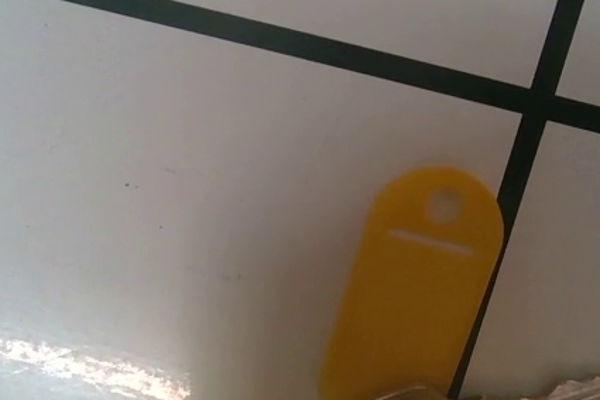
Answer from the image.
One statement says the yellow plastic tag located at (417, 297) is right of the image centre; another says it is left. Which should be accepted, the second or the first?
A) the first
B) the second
A
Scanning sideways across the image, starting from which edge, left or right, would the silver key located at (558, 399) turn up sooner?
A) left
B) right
B
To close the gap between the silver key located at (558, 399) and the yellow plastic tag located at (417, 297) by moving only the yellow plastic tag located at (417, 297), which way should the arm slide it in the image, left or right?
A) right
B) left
A
